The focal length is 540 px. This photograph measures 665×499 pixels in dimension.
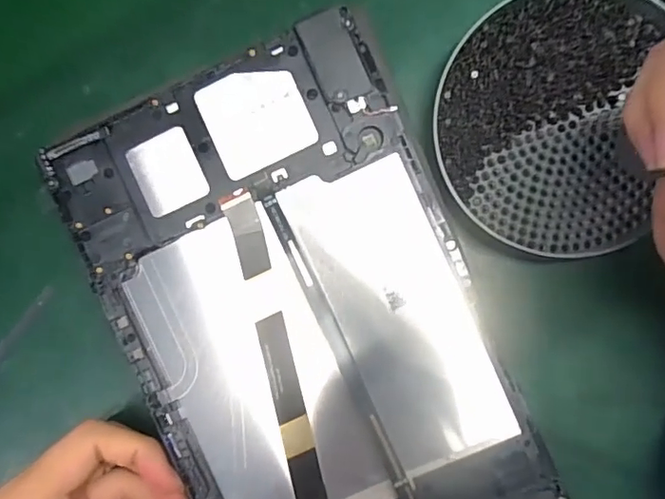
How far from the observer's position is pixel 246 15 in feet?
0.909

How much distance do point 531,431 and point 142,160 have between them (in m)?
0.207

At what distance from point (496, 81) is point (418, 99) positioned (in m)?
0.034

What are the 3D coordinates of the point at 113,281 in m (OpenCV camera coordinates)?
(-0.098, 0.015, 0.237)

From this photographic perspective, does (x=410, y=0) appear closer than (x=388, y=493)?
No

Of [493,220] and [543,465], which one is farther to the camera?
[493,220]

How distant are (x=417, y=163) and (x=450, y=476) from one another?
0.137 meters

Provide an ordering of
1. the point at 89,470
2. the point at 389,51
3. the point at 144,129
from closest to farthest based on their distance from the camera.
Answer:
the point at 89,470 < the point at 144,129 < the point at 389,51

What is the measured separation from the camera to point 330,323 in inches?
9.22

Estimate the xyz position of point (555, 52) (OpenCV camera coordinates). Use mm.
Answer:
(97, -84, 264)

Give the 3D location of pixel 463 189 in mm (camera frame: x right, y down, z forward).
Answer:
(58, -25, 259)

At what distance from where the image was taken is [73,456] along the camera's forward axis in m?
0.212

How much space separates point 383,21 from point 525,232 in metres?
0.119

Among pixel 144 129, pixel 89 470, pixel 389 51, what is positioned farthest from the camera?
pixel 389 51

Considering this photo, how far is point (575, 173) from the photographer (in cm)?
26.2

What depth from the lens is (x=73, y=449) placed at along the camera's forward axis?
0.213 m

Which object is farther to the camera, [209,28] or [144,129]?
[209,28]

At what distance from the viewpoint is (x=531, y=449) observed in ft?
0.752

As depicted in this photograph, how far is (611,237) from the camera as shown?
10.13 inches

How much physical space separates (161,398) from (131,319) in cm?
3.8

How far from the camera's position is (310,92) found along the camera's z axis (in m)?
0.247

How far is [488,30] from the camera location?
263mm

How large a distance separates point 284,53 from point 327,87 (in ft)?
0.080
